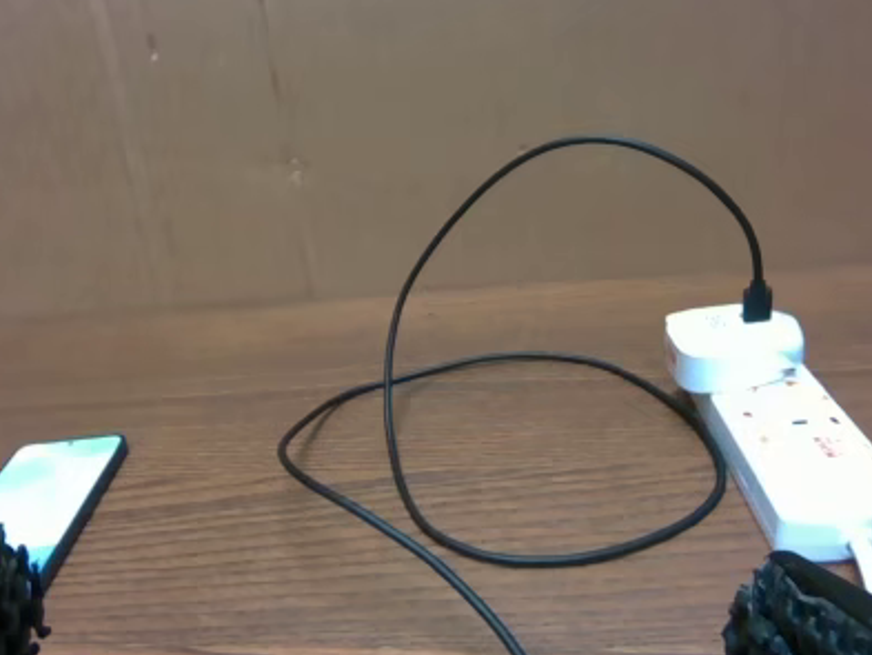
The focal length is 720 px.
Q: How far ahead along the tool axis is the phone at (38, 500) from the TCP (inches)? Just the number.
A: 10.2
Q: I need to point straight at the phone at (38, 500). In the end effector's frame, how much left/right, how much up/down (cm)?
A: left 21.2, down 19.4
